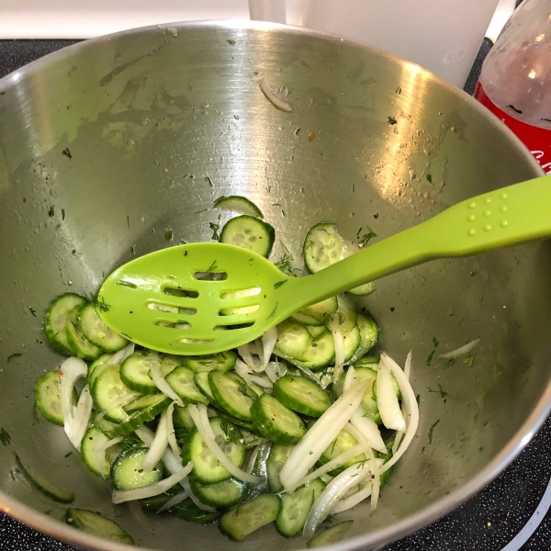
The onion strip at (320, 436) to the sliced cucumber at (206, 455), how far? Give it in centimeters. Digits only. 7.4
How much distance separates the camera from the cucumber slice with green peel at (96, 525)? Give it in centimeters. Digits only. 41.7
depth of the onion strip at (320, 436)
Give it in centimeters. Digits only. 49.1
